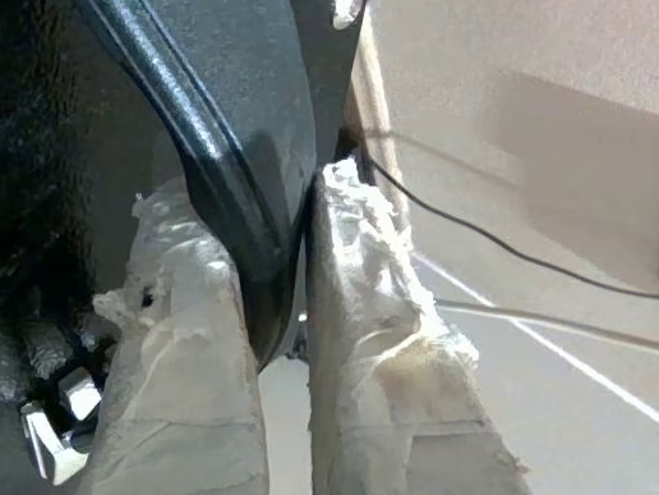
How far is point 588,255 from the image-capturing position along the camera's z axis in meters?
0.621

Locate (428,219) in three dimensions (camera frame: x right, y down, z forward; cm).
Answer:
(8.1, -2.4, 74.5)

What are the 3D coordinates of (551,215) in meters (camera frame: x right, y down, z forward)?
(0.150, -0.022, 0.606)

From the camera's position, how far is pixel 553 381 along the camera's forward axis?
0.849m

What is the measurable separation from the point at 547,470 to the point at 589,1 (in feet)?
1.681

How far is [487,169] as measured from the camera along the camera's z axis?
24.04 inches

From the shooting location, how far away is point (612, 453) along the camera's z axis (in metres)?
0.809

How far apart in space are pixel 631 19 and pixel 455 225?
328 millimetres

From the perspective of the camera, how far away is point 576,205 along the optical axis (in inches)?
22.65

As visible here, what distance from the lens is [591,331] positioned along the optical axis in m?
0.730

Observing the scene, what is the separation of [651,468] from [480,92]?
439 millimetres

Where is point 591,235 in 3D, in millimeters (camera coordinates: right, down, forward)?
(174, -8, 595)

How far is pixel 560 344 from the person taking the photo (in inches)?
31.17

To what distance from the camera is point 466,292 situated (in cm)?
82.8

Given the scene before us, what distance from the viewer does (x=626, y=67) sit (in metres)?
0.438
